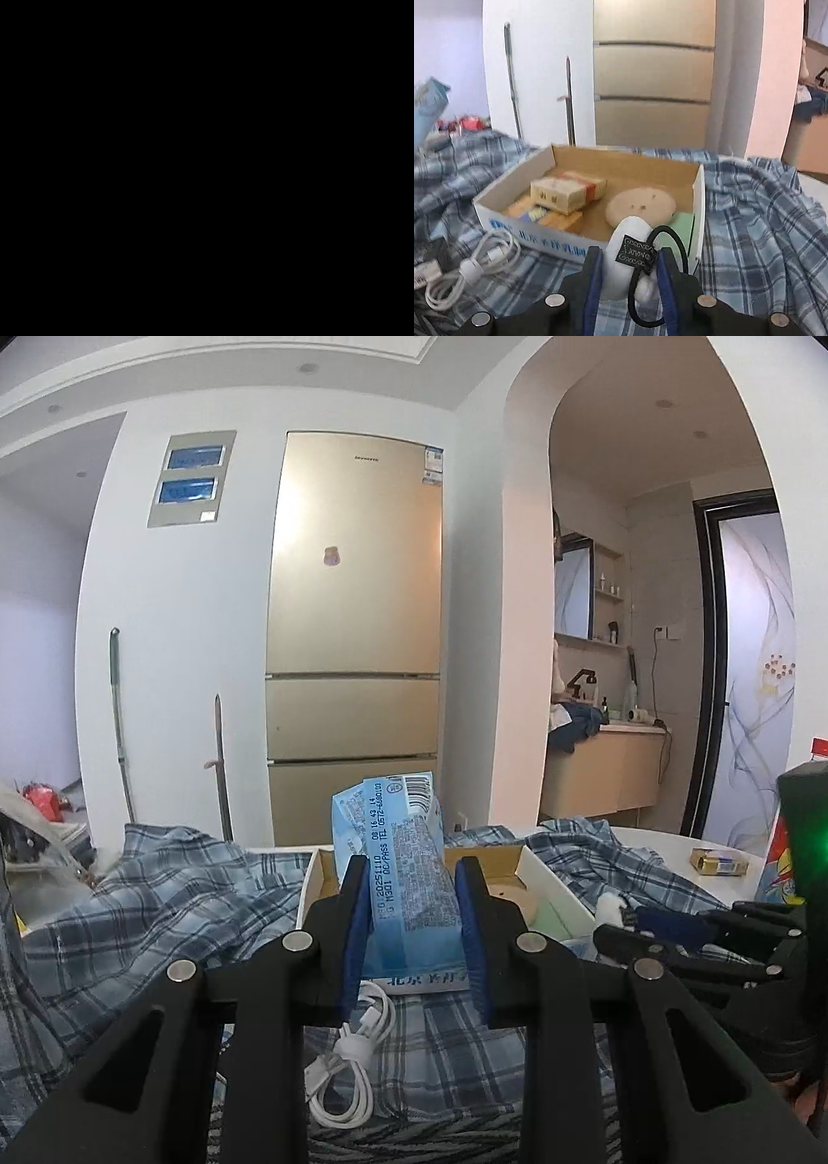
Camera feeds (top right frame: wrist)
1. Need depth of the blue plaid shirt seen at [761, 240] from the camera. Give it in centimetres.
24.6
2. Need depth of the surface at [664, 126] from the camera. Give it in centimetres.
110.9
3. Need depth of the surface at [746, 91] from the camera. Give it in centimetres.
118.2
